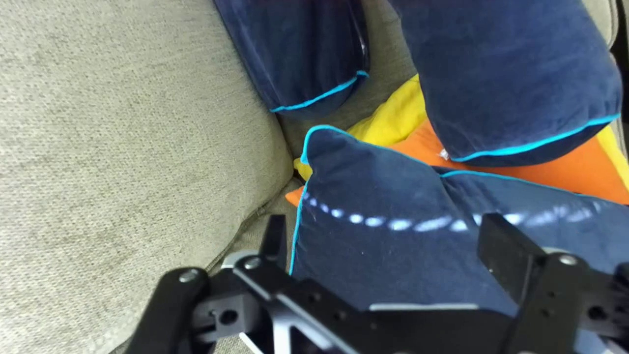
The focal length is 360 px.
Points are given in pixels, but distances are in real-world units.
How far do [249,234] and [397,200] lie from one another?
25.8cm

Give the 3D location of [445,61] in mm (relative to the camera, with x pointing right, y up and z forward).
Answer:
(123, 113, 346)

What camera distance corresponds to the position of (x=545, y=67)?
0.307 meters

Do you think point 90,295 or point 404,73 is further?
point 404,73

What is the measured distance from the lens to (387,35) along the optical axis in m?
0.535

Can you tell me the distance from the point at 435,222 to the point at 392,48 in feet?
1.030

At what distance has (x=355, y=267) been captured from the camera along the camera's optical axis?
13.77 inches

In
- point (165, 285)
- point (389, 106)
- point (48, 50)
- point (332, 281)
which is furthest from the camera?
point (389, 106)

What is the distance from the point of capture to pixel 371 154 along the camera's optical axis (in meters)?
0.354

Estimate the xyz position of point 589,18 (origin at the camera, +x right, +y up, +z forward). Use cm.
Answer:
(23.7, 14.0, 31.4)

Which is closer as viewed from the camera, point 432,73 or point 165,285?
point 165,285

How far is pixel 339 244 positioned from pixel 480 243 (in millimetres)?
200

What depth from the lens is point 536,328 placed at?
77 mm

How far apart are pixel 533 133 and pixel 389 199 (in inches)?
5.41

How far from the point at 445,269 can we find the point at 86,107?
348 millimetres

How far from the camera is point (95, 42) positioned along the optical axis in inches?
12.31

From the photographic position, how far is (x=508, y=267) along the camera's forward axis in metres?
0.137

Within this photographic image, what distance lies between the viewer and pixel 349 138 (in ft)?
1.164

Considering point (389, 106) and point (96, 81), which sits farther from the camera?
point (389, 106)

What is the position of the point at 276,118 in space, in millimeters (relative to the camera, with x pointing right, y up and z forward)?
(-63, 96, 568)

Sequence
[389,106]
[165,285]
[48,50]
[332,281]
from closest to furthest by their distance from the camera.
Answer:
[165,285] → [48,50] → [332,281] → [389,106]

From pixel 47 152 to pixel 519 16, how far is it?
399 millimetres

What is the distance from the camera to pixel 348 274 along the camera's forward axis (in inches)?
13.88
